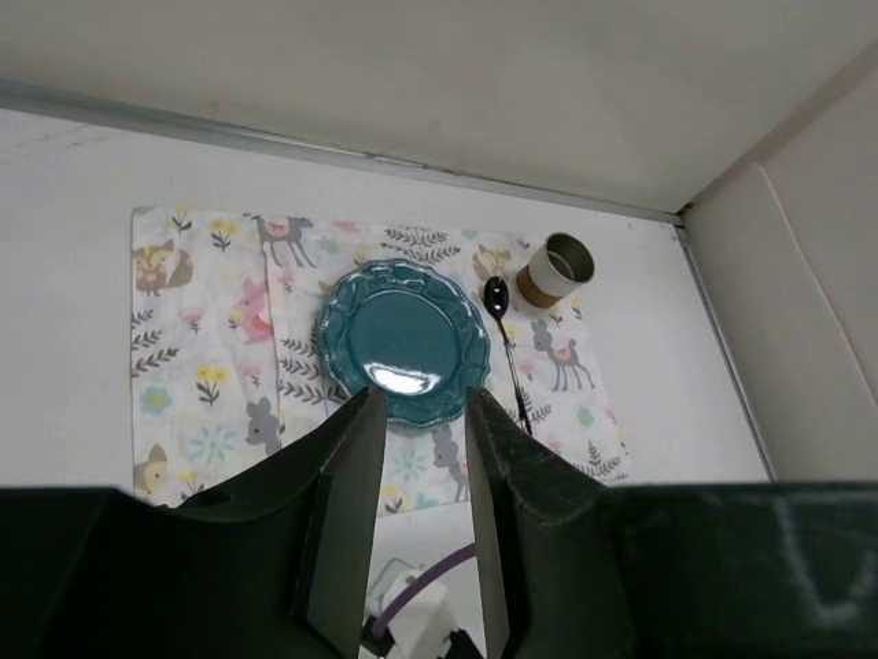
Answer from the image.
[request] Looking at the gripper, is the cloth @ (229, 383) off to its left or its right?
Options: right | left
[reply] left
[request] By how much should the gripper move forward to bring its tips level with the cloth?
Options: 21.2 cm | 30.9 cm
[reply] 21.2 cm
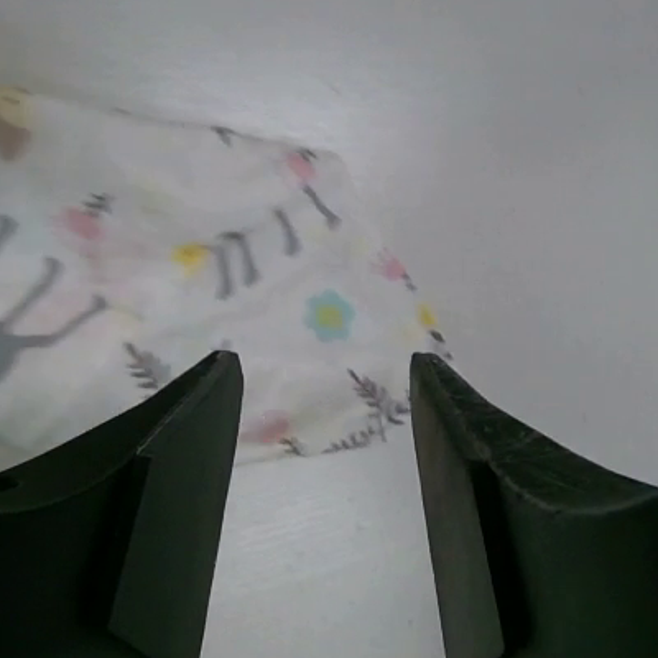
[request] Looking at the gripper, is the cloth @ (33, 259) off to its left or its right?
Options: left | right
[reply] left
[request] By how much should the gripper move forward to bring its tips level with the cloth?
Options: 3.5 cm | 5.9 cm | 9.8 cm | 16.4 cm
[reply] 9.8 cm
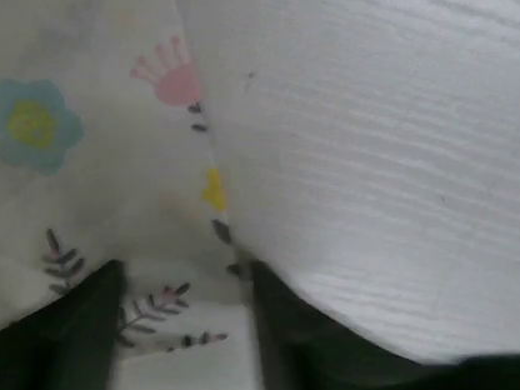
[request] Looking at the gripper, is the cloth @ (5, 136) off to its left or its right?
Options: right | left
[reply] left
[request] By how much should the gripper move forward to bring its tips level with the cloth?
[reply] 1.9 cm.
